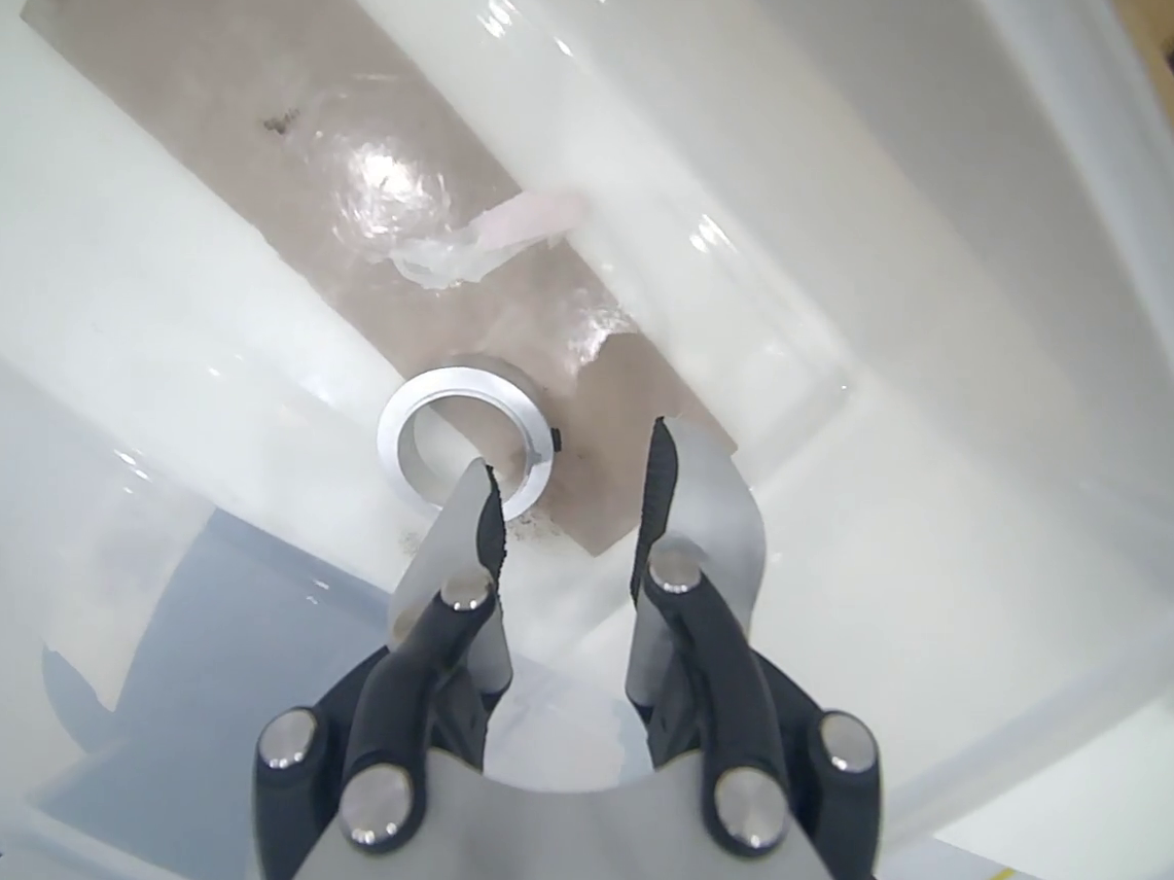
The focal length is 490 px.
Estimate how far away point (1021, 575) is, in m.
0.182
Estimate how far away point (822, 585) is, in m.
0.179
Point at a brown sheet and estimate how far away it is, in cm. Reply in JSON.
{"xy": [175, 84], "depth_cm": 10.9}
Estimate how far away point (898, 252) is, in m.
0.131
